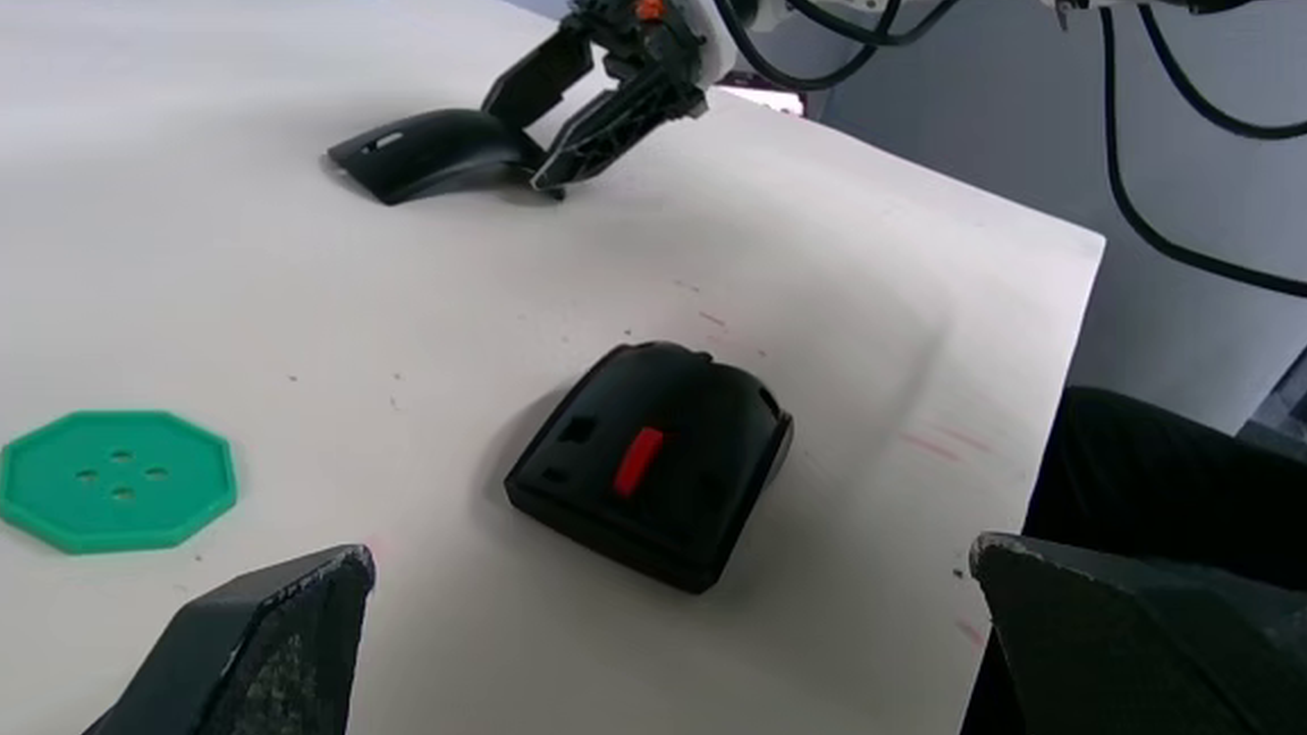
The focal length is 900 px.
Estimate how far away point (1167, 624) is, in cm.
7.2
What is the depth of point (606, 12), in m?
0.41
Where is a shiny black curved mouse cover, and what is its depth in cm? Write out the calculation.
Location: (441, 150)
Endpoints: (428, 114), (444, 192)
Size in the image = √((444 - 428)² + (192 - 114)²) = 80 px
Actual size ≈ 3.5 cm
Depth = focal length × actual size / size in the image = 900 × 3.5 / 80 = 39.4 cm
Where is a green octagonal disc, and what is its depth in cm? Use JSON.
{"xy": [94, 482], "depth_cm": 18.9}
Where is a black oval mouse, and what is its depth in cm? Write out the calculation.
Location: (647, 468)
Endpoints: (561, 403), (754, 505)
Size in the image = √((754 - 561)² + (505 - 403)²) = 218 px
Actual size ≈ 5.7 cm
Depth = focal length × actual size / size in the image = 900 × 5.7 / 218 = 23.5 cm
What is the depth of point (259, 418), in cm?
22.8
